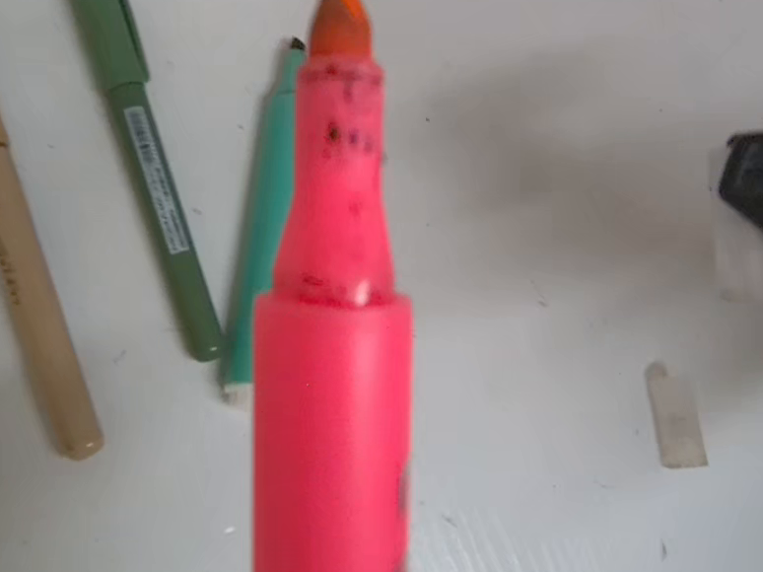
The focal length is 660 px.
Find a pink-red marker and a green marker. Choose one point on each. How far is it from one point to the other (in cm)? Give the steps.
Pink-red marker: at (334, 317), depth ≈ 6.1 cm
Green marker: at (275, 132), depth ≈ 21.6 cm
Offset across the image ≈ 5.0 cm
Depth offset = 21.6 - 6.1 = 15.5 cm
Distance = √(offset across the image² + depth offset²) = √(5.0² + 15.5²) = 16.3 cm
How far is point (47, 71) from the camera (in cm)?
19.4
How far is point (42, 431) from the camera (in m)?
0.169
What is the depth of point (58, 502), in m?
0.167
